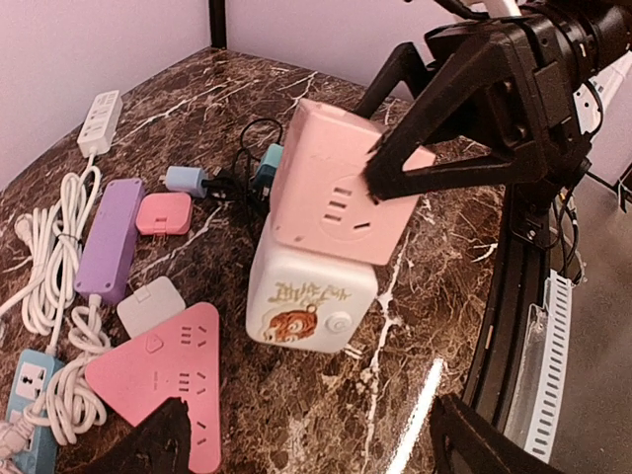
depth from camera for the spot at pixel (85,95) approximately 508 mm
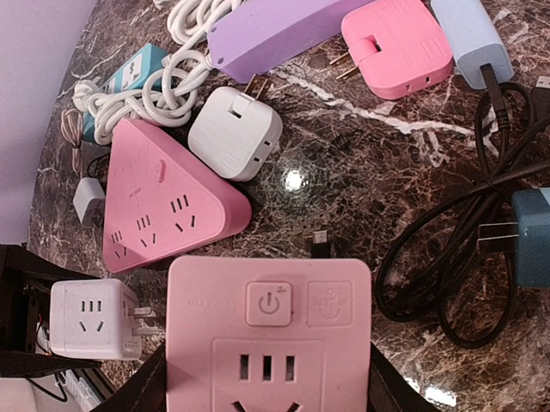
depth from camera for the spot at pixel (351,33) approximately 155 mm
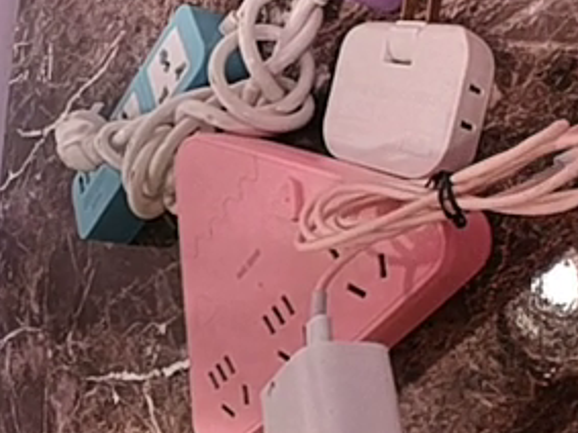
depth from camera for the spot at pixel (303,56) approximately 295 mm
